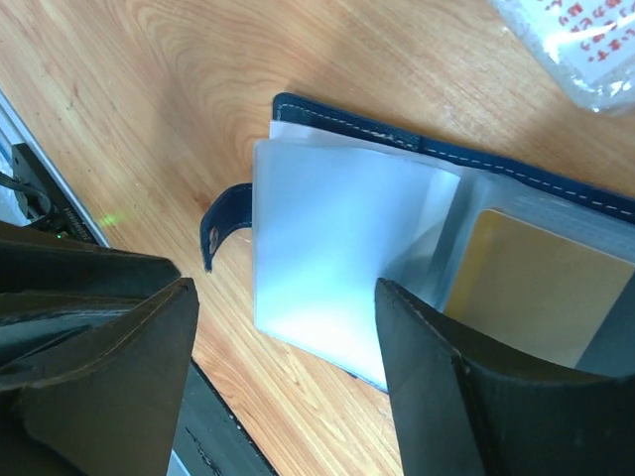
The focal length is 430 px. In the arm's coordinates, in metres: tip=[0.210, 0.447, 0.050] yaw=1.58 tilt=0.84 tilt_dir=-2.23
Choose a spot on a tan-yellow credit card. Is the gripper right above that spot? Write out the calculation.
Tan-yellow credit card: pixel (599, 316)
Where the gripper would land: (291, 275)
Error right in the picture ≈ 0.090 m
Error up in the picture ≈ 0.016 m, ignoring height (the point only appears below the landing spot because of the viewpoint)
Picture right, in the arm's axes = (cos(yaw), sin(yaw)) = (cos(1.58), sin(1.58)) = (-0.009, 1.000)
Picture up, in the arm's axes = (-sin(yaw), cos(yaw)) = (-1.000, -0.009)
Move = error right · picture right + error up · picture up = 0.090 · (-0.009, 1.000) + 0.016 · (-1.000, -0.009) = (-0.017, 0.090) m
Target = tip + move = (0.210, 0.447) + (-0.017, 0.090) = (0.193, 0.537) m
Length of the move = √((-0.017)² + 0.090²) = 0.092 m
Lined up (within 0.02 m)? 0.092 ≥ 0.02, so no
